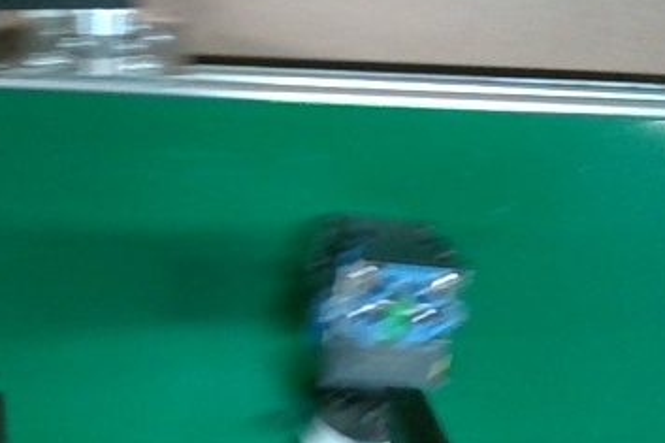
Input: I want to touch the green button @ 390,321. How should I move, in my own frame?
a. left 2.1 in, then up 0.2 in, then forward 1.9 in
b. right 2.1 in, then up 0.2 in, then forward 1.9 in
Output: b.
